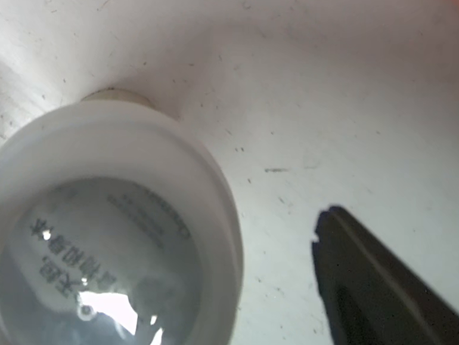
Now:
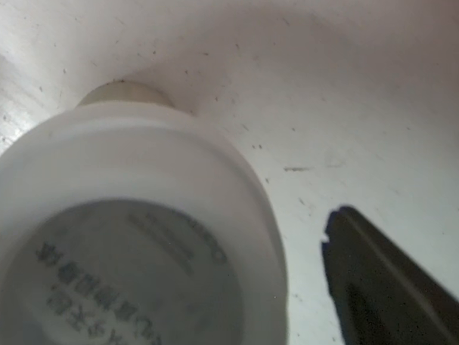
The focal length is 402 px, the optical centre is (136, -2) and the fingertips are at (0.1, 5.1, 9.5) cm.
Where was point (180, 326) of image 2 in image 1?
[152, 294]
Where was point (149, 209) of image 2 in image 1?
[124, 189]
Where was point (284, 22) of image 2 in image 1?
[261, 36]
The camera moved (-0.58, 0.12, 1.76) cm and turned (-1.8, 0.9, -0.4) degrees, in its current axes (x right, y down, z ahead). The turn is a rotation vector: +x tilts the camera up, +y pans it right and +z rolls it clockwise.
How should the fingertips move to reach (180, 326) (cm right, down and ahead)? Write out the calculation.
Match in image 1: (152, 294)
Lens distortion: small
With the camera's turn undone = (152, 294) rotated by (1.8, -0.9, 0.4) degrees = (143, 275)
Parallax in y = 275 - 326 = -51 px
Pixels from centre = 275 - (-2) = 277 px
Depth = (focal length · move down - pixels from centre · move ahead) / parallax = (402 · 0.12 - 277 · 1.76) / (-51) = (48.24 - 487.52) / (-51) = -439.28 / (-51) = 8.6 cm
Right of the camera ≈ 0.9 cm
Down from the camera ≈ 6.6 cm
From the fingertips = (right, down, depth) - fingertips = (0.9, 6.6, 8.6) - (0.1, 5.1, 9.5) = (0.8, 1.5, -0.9) cm
Between the fingers? yes
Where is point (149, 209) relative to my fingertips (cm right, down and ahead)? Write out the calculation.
Match in image 1: (124, 189)
Lens distortion: small
With the camera's turn undone = (124, 189) rotated by (1.8, -0.9, 0.4) degrees = (117, 174)
Parallax in y = 174 - 209 = -35 px
Pixels from centre = 174 - (-2) = 176 px
Depth = (focal length · move down - pixels from centre · move ahead) / parallax = (402 · 0.12 - 176 · 1.76) / (-35) = (48.24 - 309.76) / (-35) = -261.52 / (-35) = 7.5 cm
Right of the camera ≈ 0.2 cm
Down from the camera ≈ 3.7 cm
From the fingertips = (right, down, depth) - fingertips = (0.2, 3.7, 7.5) - (0.1, 5.1, 9.5) = (0.1, -1.4, -2.0) cm
Between the fingers? no
